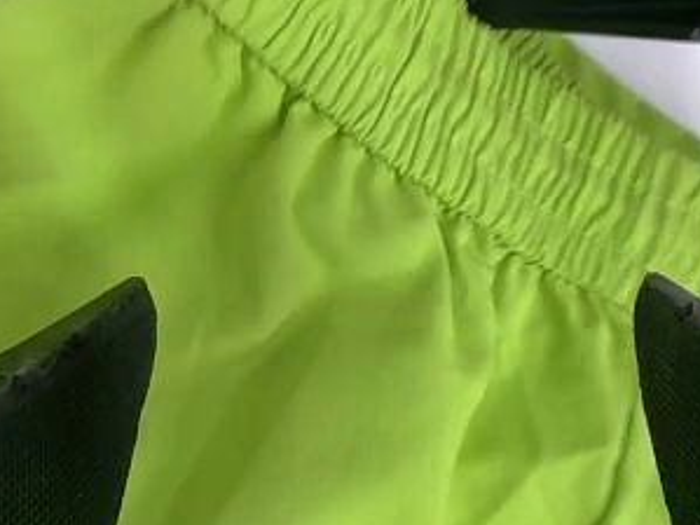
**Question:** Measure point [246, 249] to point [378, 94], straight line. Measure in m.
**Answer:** 0.045m

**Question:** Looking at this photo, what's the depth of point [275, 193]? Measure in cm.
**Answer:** 20.0cm

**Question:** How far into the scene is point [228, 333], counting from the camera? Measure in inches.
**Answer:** 7.8in

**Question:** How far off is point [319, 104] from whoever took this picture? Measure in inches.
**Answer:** 7.8in

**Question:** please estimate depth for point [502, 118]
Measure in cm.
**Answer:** 21.9cm

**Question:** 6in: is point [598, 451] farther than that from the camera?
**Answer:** yes

